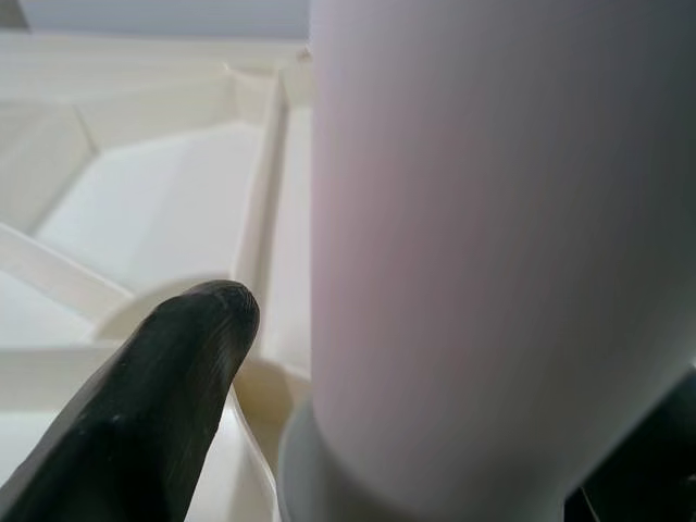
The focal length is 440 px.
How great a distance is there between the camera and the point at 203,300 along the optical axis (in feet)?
0.26

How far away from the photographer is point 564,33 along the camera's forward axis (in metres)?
0.03

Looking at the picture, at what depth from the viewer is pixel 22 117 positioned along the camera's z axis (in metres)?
0.29

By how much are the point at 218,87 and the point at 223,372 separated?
27.2cm

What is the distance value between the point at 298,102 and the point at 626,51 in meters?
0.29

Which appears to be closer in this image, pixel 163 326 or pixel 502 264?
pixel 502 264

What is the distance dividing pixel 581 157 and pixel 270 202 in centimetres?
20.0

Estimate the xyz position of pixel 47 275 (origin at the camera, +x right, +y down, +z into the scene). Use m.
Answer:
(-0.137, 0.009, 0.199)

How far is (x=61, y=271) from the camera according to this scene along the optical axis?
0.20 m

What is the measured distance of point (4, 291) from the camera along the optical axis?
0.615 ft

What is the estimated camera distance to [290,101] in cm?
30.5

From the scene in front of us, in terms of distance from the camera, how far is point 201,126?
0.989 feet

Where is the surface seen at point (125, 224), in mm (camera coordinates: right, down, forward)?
(-119, -16, 233)

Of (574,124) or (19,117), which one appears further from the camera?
(19,117)

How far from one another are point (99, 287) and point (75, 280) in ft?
0.05

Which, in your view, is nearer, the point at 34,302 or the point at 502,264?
the point at 502,264

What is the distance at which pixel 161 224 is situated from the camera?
234 mm

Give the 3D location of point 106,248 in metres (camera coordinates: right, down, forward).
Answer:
(-0.120, -0.003, 0.216)

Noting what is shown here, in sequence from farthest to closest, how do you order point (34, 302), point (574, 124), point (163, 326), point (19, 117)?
point (19, 117)
point (34, 302)
point (163, 326)
point (574, 124)

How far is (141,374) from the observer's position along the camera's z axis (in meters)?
0.06

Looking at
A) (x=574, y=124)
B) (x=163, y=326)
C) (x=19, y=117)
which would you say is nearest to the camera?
(x=574, y=124)

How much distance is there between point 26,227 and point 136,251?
0.07m

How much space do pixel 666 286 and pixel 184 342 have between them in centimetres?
6.4
